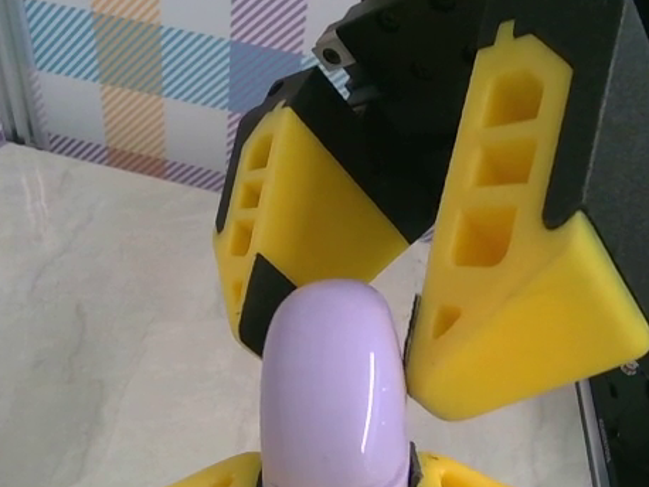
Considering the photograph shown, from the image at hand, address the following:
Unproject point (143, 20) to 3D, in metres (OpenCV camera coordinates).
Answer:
(-0.216, -0.267, 0.686)

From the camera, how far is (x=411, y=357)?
0.091m

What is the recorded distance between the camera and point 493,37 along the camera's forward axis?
0.320 feet

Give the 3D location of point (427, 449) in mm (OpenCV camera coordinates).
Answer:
(80, 160, 422)

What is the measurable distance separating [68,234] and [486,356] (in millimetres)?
584

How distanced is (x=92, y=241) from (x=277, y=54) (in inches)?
11.84

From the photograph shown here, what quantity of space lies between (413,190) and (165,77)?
0.623 m

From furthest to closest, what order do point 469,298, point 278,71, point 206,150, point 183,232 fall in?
point 206,150, point 278,71, point 183,232, point 469,298

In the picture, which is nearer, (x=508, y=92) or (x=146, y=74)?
(x=508, y=92)

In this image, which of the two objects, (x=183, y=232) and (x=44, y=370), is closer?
(x=44, y=370)

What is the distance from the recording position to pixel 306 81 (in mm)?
146

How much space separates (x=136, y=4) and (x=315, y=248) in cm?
64.1

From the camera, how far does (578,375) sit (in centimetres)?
9.1

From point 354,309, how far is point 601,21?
0.056m

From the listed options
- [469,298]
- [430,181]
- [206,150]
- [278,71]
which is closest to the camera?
[469,298]

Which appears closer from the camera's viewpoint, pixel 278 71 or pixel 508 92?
pixel 508 92

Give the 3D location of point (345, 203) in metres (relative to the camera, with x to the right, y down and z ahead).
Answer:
(0.006, -0.011, 0.154)

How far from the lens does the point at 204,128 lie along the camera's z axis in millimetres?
743

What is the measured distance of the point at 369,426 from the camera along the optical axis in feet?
0.217

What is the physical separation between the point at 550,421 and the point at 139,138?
61.8 cm

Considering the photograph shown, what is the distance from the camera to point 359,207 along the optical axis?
0.157 m

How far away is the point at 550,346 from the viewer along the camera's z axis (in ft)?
0.283

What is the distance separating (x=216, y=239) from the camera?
0.153m
